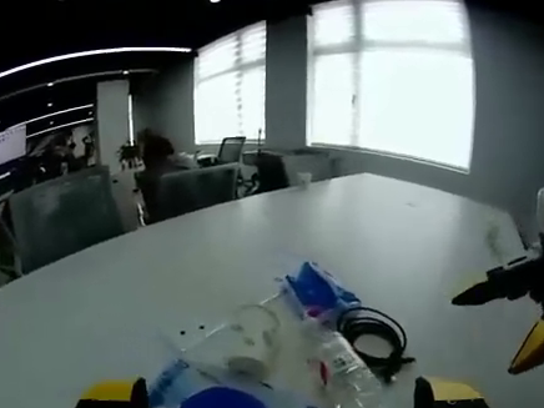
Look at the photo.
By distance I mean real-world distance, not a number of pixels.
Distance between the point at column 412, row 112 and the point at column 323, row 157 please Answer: 1.24m.
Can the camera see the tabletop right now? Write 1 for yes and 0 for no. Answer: 1
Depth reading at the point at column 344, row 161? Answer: 2.82m.
